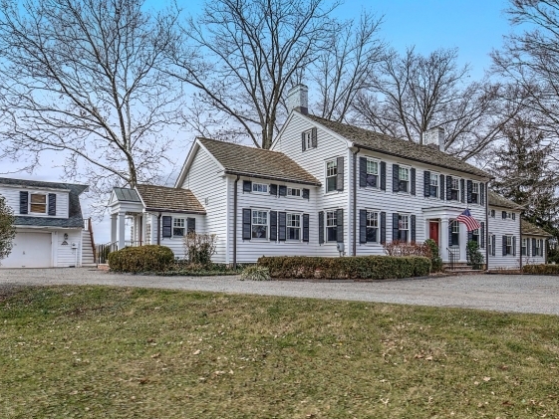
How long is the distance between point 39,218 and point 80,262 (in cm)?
316

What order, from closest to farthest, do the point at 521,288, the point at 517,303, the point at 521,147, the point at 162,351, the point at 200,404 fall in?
1. the point at 200,404
2. the point at 162,351
3. the point at 517,303
4. the point at 521,288
5. the point at 521,147

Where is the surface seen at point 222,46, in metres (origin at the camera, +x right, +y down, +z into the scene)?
(-3.40, -9.90, 28.65)

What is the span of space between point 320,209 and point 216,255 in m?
5.20

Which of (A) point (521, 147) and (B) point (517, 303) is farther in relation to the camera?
(A) point (521, 147)

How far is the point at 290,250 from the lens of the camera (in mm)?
20867

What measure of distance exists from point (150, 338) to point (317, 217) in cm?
1563

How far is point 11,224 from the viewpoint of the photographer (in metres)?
10.9

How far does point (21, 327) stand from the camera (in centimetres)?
753

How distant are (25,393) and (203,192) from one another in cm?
1705

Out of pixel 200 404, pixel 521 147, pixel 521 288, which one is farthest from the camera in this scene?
pixel 521 147

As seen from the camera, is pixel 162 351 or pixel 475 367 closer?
pixel 475 367

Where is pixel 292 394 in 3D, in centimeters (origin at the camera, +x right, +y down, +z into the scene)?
(13, 178, 462)

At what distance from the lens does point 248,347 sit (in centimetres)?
609

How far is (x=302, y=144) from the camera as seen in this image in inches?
900

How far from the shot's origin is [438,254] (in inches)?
833

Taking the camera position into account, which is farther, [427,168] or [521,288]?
[427,168]

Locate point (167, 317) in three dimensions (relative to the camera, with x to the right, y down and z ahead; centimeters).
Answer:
(-175, 171, 770)

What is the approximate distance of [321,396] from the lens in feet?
14.9

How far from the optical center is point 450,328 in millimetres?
6390

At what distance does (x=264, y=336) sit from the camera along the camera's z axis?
6524 mm

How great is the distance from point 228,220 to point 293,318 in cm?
1227

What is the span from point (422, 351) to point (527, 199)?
32.6m
